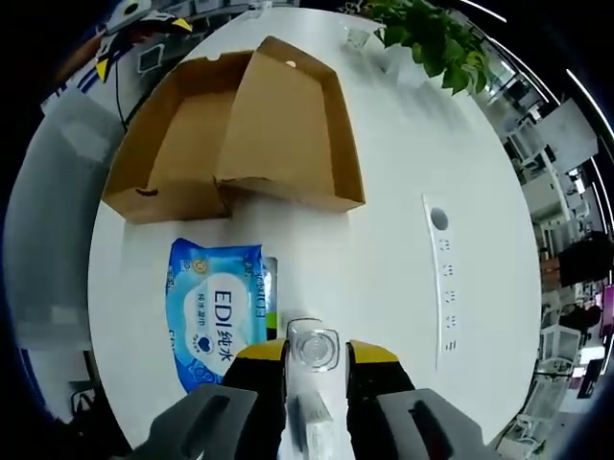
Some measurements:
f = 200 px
**What's the camera depth reading for the soft blue wipes pack at (x=216, y=317), in m? Round it. Digits only.**
0.18

**Q: distance between the bottle at (x=314, y=343) and the socket strip at (x=442, y=278), in m? Round it. Digits only.**
0.26

**Distance of the bottle at (x=314, y=343) from the lens, in m? Round it. Digits only.**
0.10

**Quick one: the point at (x=394, y=167) nearer the lens than the point at (x=393, y=287)? Reply YES or NO.**
NO

**Tell me the distance from the camera to the point at (x=257, y=288). (Unit: m) Round it. Digits only.**
0.19

**As seen in the photo, which lies farther from the camera: the socket strip at (x=442, y=278) or the point at (x=179, y=285)?**
socket strip at (x=442, y=278)

**What is the depth value of the box at (x=192, y=144), in m? Round it. Digits only.**
0.24

**how far away is the point at (x=482, y=163) from the camera in this shot
(Unit: m) Round it. Digits only.**
0.39

